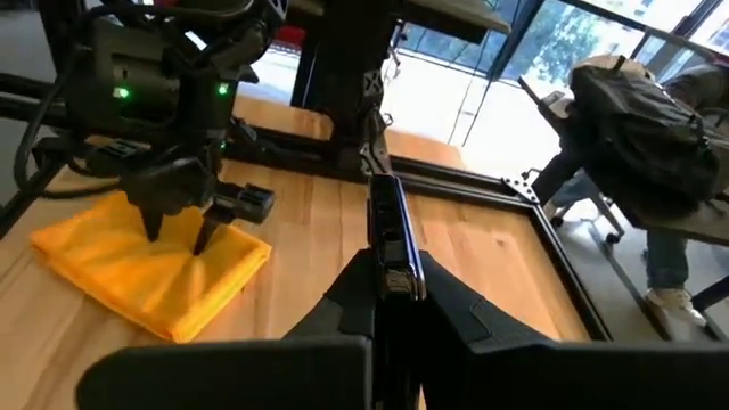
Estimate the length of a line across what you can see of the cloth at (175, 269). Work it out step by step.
Physical size ≈ 19.7 cm
Endpoints: (77, 216), (231, 300)
Size in the image = √((231 − 77)² + (300 − 216)²) = 175 px
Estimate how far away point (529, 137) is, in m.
2.979
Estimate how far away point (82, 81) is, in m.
0.265
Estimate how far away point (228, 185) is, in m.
0.382
